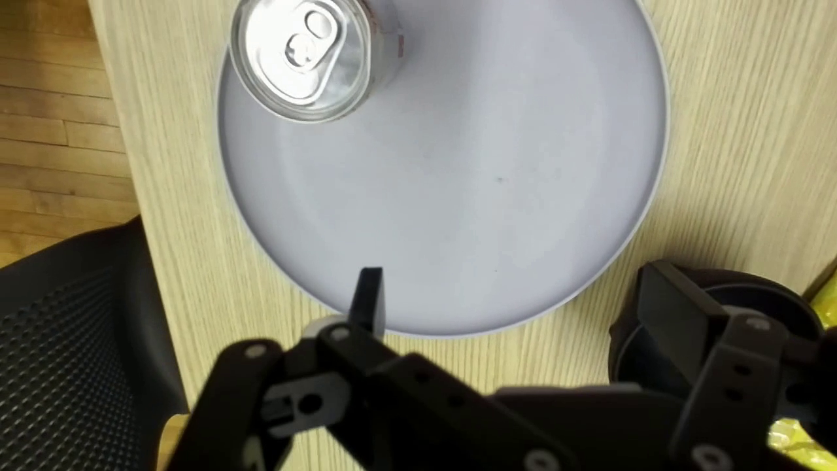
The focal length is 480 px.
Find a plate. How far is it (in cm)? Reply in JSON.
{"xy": [475, 185], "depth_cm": 30.5}
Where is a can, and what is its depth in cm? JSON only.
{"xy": [315, 48], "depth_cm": 17.6}
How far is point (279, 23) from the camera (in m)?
0.173
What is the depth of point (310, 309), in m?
0.352
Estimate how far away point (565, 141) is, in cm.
29.1
